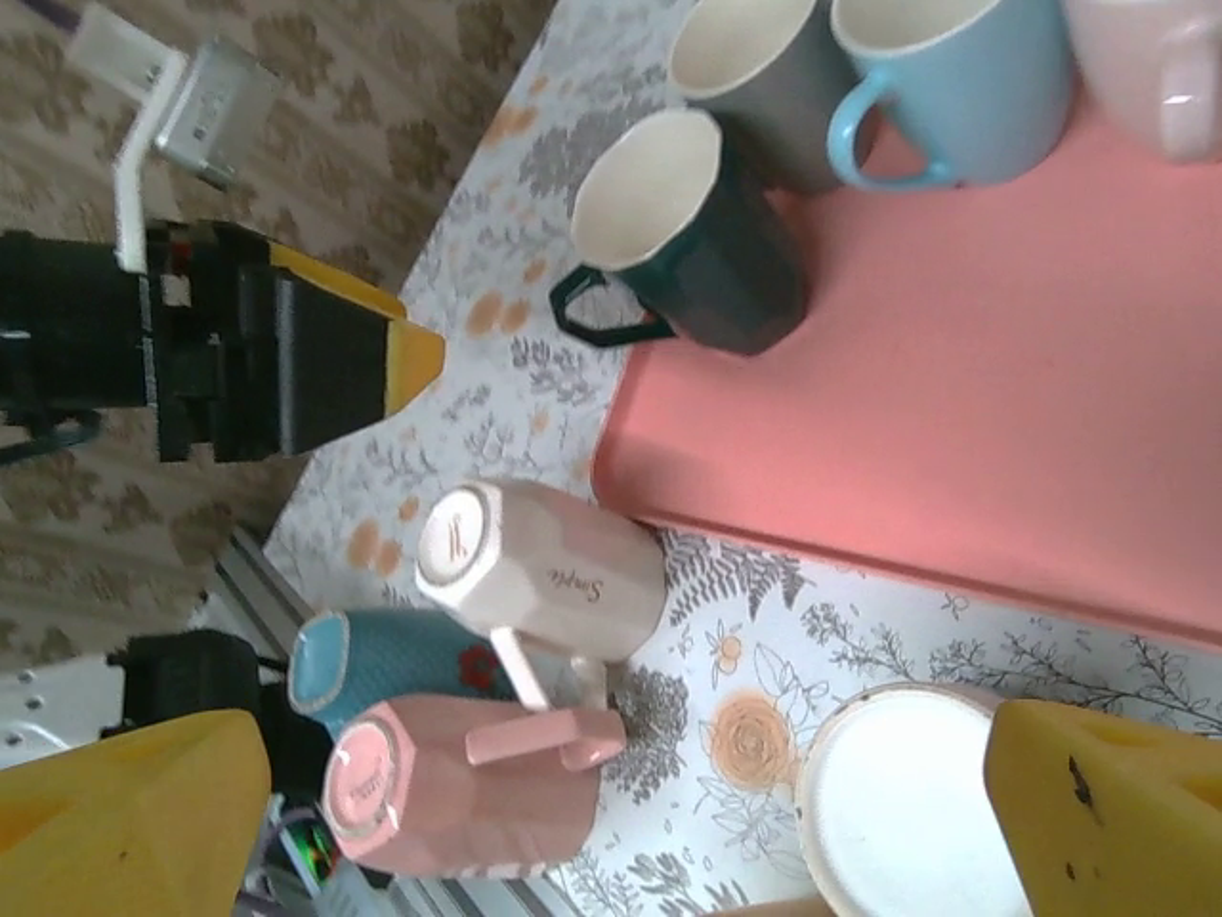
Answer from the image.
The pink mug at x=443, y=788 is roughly 7.6 cm across.
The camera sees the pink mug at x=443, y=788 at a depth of 30.6 cm.
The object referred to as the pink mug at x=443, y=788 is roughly 12.6 cm long.
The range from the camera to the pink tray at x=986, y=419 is 31.5 cm.
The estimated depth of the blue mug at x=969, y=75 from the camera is 28.5 cm.
